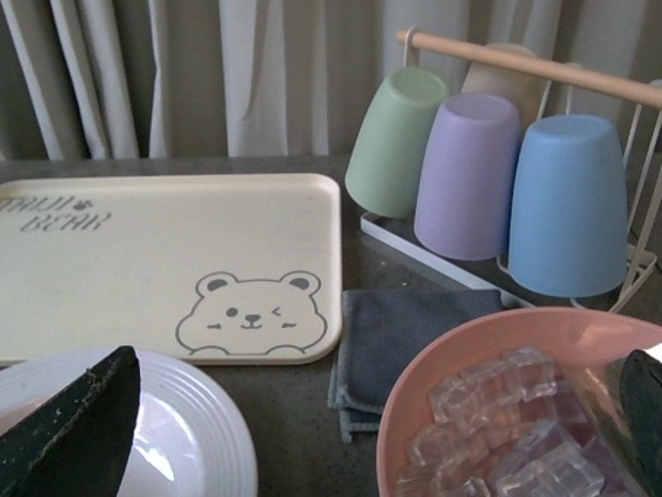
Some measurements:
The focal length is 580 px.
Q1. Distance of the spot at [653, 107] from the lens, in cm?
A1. 37.4 centimetres

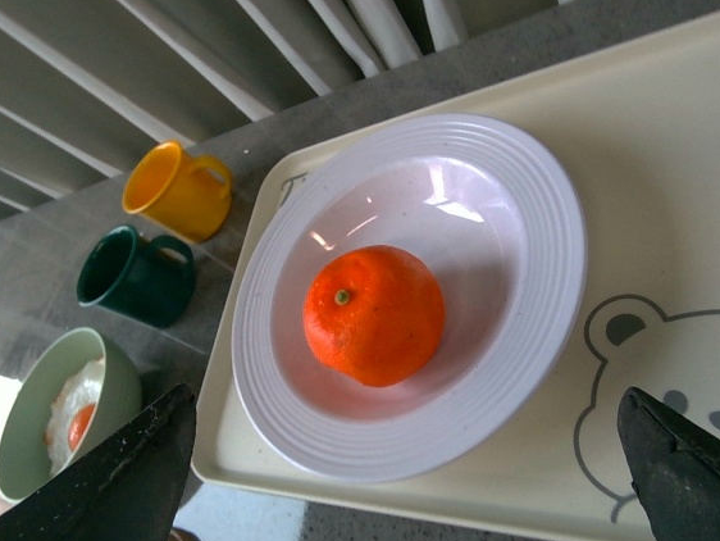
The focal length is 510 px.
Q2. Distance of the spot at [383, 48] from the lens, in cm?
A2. 42.1 centimetres

